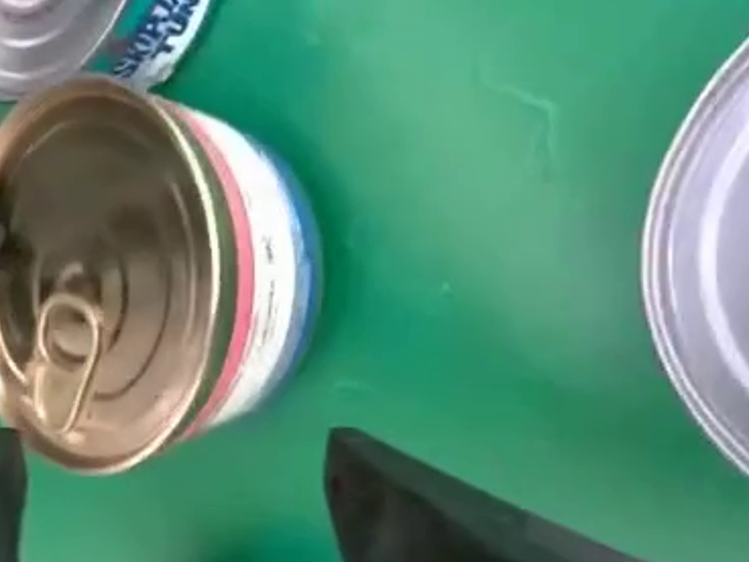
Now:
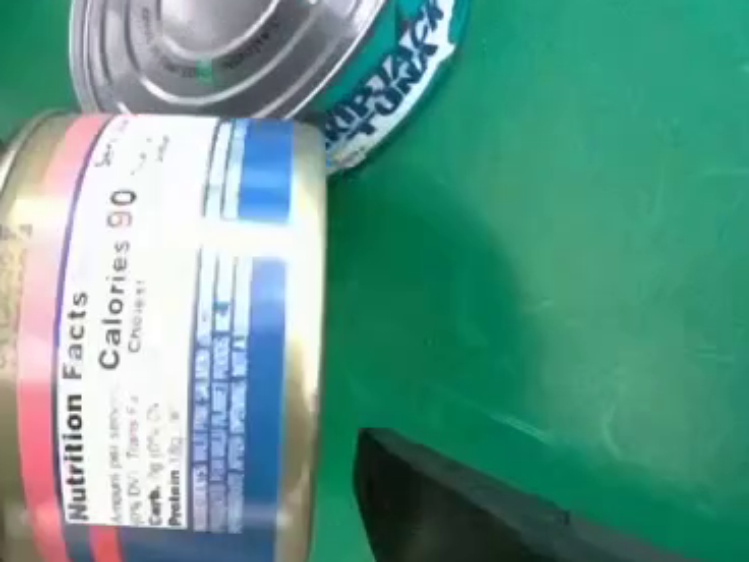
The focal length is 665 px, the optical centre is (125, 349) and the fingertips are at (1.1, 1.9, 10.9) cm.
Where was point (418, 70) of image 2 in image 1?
out of view
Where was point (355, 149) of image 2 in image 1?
[161, 66]
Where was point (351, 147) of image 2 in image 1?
[156, 65]
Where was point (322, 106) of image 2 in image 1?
[120, 35]
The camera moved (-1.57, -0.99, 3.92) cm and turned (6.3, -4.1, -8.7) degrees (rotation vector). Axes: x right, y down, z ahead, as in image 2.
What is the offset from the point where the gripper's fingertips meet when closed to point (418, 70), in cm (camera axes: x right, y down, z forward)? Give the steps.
Same point in image 1: out of view, so can't triangulate
Depth ≈ 12.6 cm
Right of the camera = (x − centre x) × depth ÷ focal length = (418 − 125) × 12.6 ÷ 665 = 5.6 cm
Down from the camera = (y − centre y) × depth ÷ focal length = (70 − 349) × 12.6 ÷ 665 = -5.3 cm
Offset = (right, down, depth) − fingertips = (5.6, -5.3, 12.6) − (1.1, 1.9, 10.9) = (4.5, -7.2, 1.7) cm
Between the fingers? no
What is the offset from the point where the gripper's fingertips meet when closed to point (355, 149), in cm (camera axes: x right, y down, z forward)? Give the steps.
Same point in image 1: (161, 66)
Lens distortion: small
With the camera's turn undone = (161, 66) rotated by (-6.3, 4.1, 8.7) degrees = (242, 158)
Parallax in x = 242 − 355 = -113 px
Pixels from centre = 242 − 125 = 117 px
Depth = (focal length × move right − pixels from centre × move ahead) ÷ parallax = (665 × (-1.57) − 117 × 3.92) ÷ (-113) = (-1044.05 − 458.64) ÷ (-113) = -1502.69 ÷ (-113) = 13.3 cm
Right of the camera = (x − centre x) × depth ÷ focal length = (355 − 125) × 13.3 ÷ 665 = 4.6 cm
Down from the camera = (y − centre y) × depth ÷ focal length = (149 − 349) × 13.3 ÷ 665 = -4.0 cm
Offset = (right, down, depth) − fingertips = (4.6, -4.0, 13.3) − (1.1, 1.9, 10.9) = (3.5, -5.9, 2.4) cm
Between the fingers? no
